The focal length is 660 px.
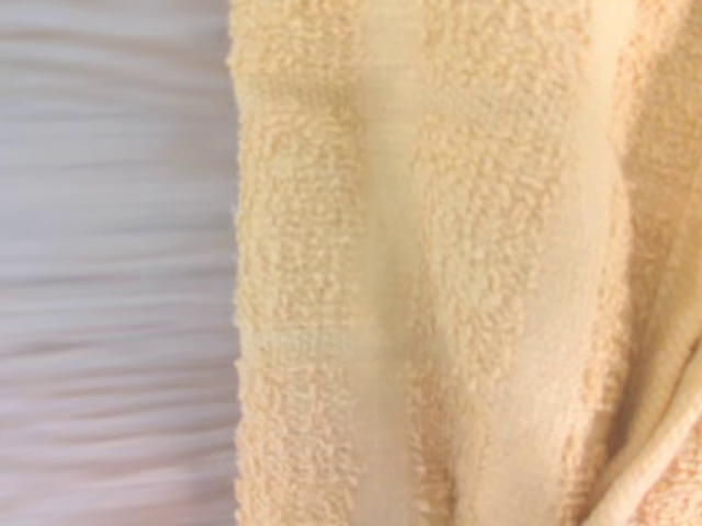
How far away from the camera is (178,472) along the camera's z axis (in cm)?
15.0

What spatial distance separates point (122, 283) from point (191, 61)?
0.171ft

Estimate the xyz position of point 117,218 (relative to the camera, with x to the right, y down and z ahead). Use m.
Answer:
(-0.054, -0.011, 0.148)

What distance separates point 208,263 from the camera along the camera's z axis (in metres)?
0.15

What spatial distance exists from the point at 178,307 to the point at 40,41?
0.07m

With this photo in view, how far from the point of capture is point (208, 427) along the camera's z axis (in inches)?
5.93

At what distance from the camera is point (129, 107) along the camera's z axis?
0.483ft

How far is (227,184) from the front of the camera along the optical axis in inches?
5.89

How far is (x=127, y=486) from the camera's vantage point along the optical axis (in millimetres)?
148

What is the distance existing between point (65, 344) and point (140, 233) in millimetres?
29

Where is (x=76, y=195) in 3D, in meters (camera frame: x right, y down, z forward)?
(-0.063, -0.016, 0.146)

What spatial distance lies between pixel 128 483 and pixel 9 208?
66 mm

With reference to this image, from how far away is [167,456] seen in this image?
150 millimetres

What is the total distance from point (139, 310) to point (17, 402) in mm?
32

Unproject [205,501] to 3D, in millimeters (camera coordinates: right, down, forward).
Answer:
(-35, 53, 150)

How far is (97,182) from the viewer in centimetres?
14.7

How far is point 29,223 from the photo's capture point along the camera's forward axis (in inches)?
5.70
